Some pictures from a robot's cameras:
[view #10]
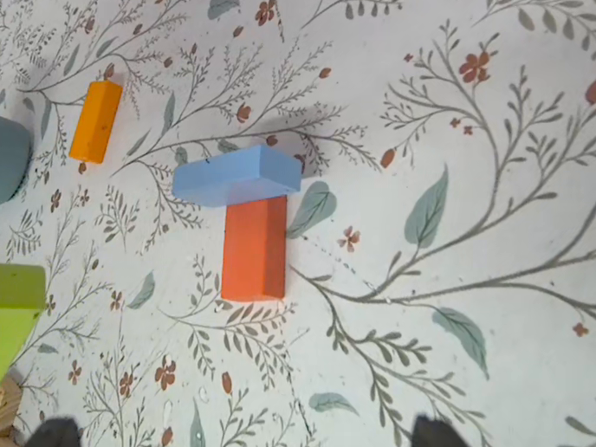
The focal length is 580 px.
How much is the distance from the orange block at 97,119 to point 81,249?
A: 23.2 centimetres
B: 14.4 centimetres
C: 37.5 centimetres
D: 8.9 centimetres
D
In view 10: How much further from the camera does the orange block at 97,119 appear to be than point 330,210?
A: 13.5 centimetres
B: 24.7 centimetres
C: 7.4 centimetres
A
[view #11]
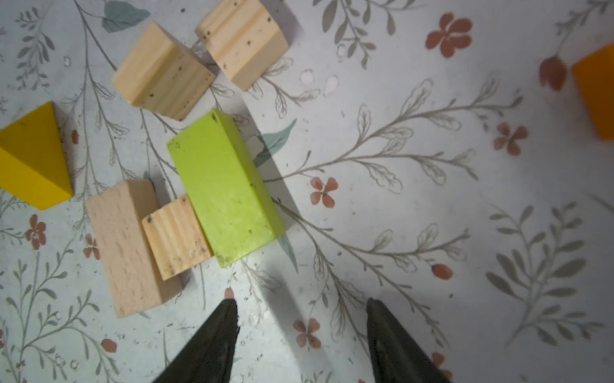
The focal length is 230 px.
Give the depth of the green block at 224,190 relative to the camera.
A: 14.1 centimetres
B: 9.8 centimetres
B
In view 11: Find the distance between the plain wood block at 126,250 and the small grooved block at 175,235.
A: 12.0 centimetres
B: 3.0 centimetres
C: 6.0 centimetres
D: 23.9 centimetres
B
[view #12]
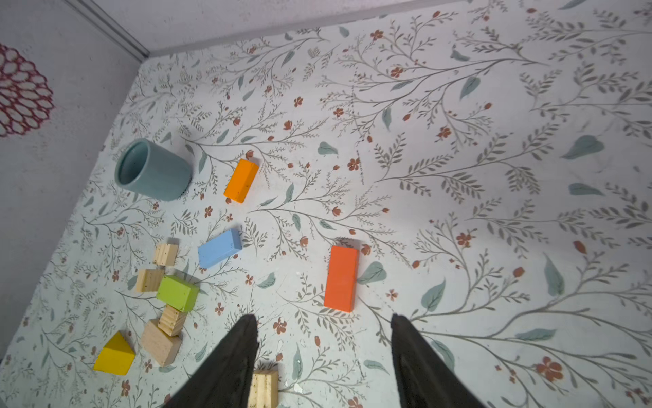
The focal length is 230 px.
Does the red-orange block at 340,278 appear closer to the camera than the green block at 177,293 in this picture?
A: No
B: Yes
B
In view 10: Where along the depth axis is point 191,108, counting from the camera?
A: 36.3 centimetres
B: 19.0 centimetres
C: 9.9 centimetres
A
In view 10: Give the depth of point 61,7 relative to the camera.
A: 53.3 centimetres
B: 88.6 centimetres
A
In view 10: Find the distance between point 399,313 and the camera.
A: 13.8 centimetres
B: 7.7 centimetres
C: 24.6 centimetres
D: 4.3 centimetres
C
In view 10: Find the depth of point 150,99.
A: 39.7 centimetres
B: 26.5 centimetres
A
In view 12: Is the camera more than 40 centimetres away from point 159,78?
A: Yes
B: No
A
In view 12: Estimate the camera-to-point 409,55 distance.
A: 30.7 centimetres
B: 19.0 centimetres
A
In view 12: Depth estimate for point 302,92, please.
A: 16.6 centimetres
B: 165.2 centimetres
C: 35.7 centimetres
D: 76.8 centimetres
C
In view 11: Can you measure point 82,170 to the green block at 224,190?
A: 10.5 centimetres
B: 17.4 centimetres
A
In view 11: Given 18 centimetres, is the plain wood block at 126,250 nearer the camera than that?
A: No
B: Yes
B
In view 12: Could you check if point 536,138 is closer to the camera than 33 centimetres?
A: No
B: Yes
B
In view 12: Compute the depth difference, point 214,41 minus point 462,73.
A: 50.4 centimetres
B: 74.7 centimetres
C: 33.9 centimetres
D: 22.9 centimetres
D
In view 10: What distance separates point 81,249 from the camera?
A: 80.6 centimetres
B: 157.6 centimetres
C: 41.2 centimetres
C
